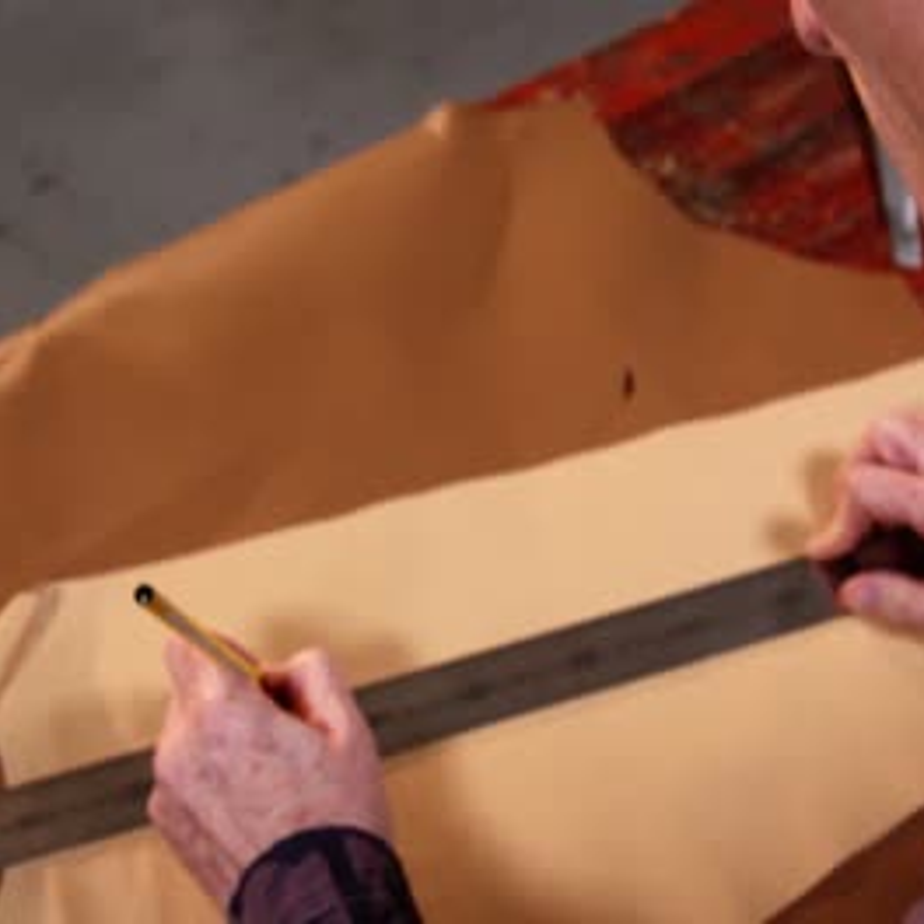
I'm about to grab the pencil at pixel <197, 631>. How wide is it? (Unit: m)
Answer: 0.009 metres.
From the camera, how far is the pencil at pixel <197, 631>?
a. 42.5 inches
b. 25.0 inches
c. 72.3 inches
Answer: a
